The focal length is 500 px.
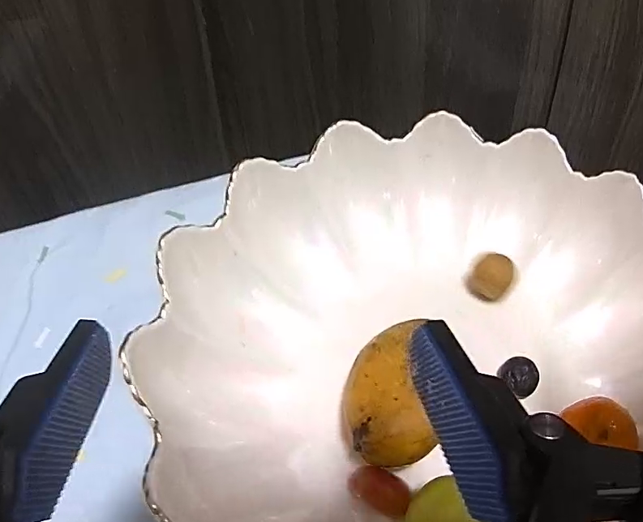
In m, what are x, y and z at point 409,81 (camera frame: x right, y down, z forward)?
(0.083, -0.159, 0.425)

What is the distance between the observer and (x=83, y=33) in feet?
1.271

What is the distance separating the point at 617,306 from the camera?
247mm

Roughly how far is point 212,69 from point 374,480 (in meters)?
0.507

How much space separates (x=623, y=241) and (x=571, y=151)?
6.17 inches

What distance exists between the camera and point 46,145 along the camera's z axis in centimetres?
41.1

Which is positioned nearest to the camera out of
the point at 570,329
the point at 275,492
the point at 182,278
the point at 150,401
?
the point at 150,401

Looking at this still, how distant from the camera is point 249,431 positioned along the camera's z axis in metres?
0.219

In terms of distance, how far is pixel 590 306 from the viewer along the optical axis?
259 millimetres

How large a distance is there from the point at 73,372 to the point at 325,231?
0.674 ft

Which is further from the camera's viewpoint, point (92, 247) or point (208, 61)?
point (208, 61)

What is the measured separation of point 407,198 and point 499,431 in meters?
0.222

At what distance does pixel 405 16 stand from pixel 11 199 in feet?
1.301

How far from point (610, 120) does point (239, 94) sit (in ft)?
1.350

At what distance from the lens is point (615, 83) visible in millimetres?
315

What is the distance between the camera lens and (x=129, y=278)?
11.59 inches

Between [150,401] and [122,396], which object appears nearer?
[150,401]

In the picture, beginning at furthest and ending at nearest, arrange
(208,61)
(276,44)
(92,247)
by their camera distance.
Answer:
(208,61), (276,44), (92,247)

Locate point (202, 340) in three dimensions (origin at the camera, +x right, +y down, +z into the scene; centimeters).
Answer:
(-5.5, 3.8, 22.6)

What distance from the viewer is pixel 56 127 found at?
1.350 feet

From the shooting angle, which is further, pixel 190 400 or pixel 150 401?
pixel 190 400

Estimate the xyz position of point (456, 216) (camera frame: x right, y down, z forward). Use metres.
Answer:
(0.082, -0.026, 0.294)

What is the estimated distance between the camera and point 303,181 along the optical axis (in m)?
0.275
